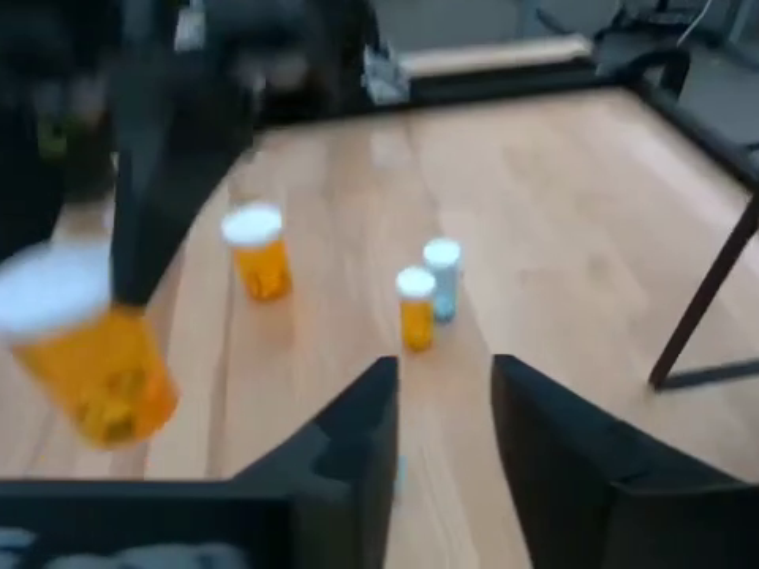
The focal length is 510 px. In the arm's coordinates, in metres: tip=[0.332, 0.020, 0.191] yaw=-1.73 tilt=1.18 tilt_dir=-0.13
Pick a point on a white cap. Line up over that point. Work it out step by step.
White cap: at (41, 294)
Where the gripper would land: below the image
Error right in the image ≈ -0.121 m
Error up in the image ≈ 0.046 m
Image right, in the arm's axes = (cos(yaw), sin(yaw)) = (cos(-1.73), sin(-1.73)) = (-0.159, -0.987)
Image up, in the arm's axes = (-sin(yaw), cos(yaw)) = (0.987, -0.159)
Move = error right · image right + error up · image up = -0.121 · (-0.159, -0.987) + 0.046 · (0.987, -0.159) = (0.065, 0.112) m
Target = tip + move = (0.332, 0.020) + (0.065, 0.112) = (0.397, 0.132) m
Length of the move = √(0.065² + 0.112²) = 0.129 m
Already lined up (within 0.02 m)? 0.129 ≥ 0.02, so no
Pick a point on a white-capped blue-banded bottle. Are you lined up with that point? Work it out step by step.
White-capped blue-banded bottle: at (443, 250)
Where the gripper would land: below the image
Error right in the image ≈ 0.013 m
Error up in the image ≈ 0.212 m
Image right, in the arm's axes = (cos(yaw), sin(yaw)) = (cos(-1.73), sin(-1.73)) = (-0.159, -0.987)
Image up, in the arm's axes = (-sin(yaw), cos(yaw)) = (0.987, -0.159)
Move = error right · image right + error up · image up = 0.013 · (-0.159, -0.987) + 0.212 · (0.987, -0.159) = (0.207, -0.047) m
Target = tip + move = (0.332, 0.020) + (0.207, -0.047) = (0.539, -0.027) m
Length of the move = √(0.207² + (-0.047)²) = 0.212 m
Lined up (within 0.02 m)? 0.212 ≥ 0.02, so no
